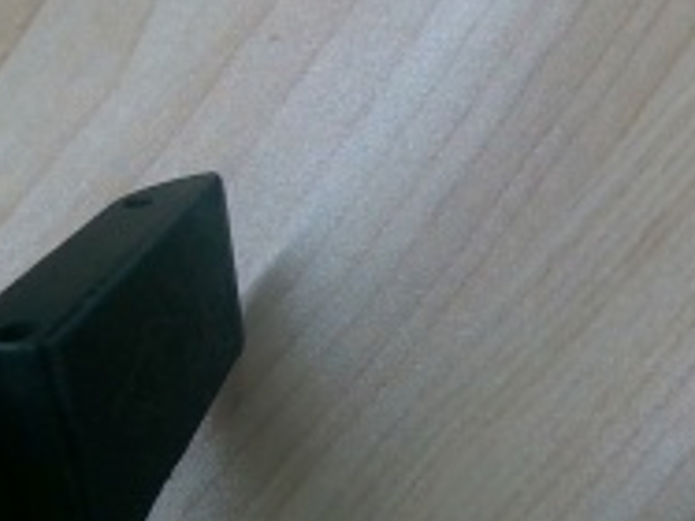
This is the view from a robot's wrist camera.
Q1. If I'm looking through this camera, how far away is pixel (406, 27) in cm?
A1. Around 11.5 cm.

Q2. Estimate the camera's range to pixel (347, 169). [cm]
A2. Around 11.0 cm.

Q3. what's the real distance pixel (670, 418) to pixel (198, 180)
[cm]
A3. Around 6.1 cm.

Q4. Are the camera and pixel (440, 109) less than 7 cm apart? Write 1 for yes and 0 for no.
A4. 0

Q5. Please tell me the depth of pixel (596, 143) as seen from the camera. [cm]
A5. Around 10.5 cm.

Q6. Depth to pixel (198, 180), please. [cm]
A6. Around 9.0 cm.

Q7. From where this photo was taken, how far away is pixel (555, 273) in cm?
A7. Around 10.0 cm.

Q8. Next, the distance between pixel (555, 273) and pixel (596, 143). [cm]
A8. Around 1.9 cm.

